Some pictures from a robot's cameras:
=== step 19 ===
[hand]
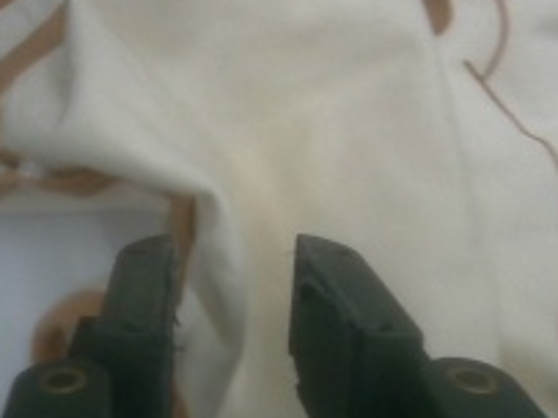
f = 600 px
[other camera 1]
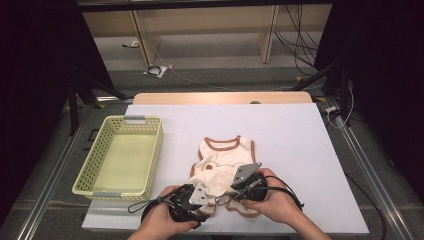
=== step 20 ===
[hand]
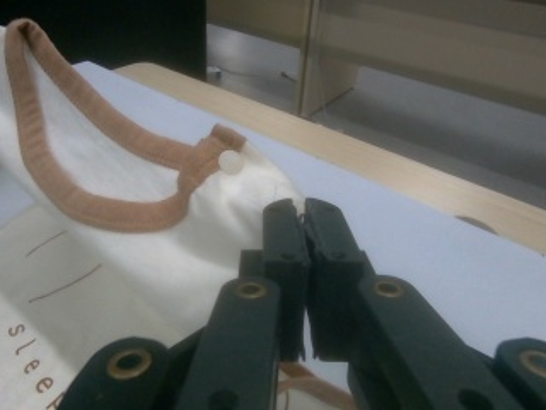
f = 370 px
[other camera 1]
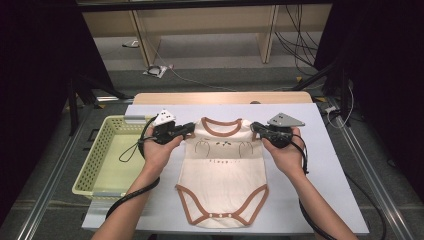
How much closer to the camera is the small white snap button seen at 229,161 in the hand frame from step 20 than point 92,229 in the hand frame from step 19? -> 0.04 m
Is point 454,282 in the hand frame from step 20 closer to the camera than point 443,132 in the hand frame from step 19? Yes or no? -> No
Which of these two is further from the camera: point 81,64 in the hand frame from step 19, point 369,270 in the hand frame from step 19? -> Point 81,64 in the hand frame from step 19
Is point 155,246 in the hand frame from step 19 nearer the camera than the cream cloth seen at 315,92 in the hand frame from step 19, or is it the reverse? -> Point 155,246 in the hand frame from step 19
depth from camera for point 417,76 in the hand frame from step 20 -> 1.49 m
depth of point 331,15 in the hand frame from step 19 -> 0.14 m
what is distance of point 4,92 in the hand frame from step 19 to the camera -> 0.14 m
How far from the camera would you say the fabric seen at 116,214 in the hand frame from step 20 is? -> 0.14 m
